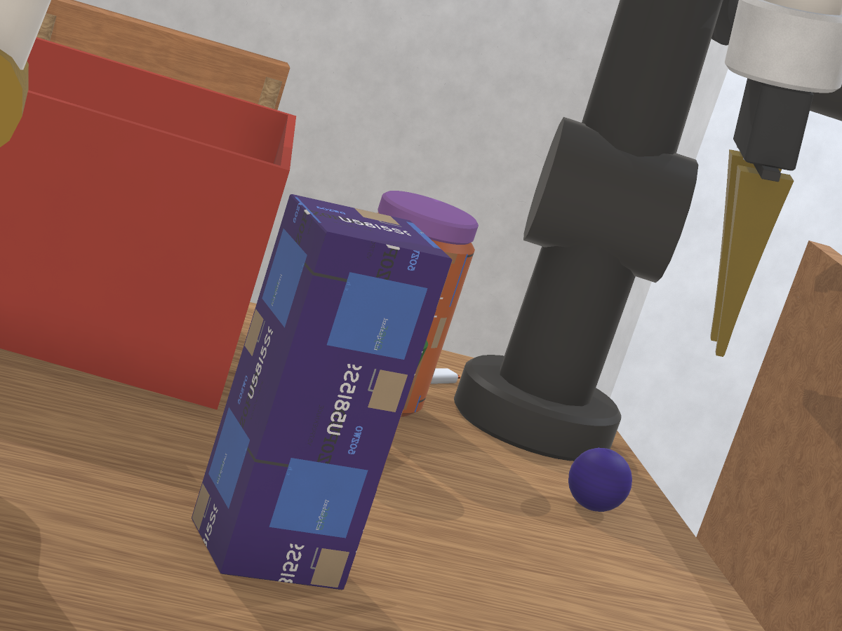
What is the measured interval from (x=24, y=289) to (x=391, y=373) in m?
0.336

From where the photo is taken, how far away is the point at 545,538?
4.098 feet

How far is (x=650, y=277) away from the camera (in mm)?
1414

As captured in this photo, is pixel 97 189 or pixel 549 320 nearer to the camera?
pixel 97 189

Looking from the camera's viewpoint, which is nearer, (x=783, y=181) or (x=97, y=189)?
(x=783, y=181)

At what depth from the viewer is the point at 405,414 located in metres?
1.391

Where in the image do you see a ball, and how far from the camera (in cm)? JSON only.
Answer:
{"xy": [600, 479], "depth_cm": 130.5}

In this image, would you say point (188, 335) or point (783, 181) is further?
point (188, 335)

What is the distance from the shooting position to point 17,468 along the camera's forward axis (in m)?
1.090

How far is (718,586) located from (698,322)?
1354mm

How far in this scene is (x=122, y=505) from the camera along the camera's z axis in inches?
42.76

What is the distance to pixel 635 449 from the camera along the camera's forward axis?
8.656ft

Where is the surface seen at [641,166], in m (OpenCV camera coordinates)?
(0.158, -0.107, 1.381)

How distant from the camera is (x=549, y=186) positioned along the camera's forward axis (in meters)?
1.373

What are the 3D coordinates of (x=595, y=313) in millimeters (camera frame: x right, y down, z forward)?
(127, -1, 1408)

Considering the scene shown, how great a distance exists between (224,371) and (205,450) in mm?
85

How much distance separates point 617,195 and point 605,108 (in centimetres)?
7.0

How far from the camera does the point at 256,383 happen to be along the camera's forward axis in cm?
104.2
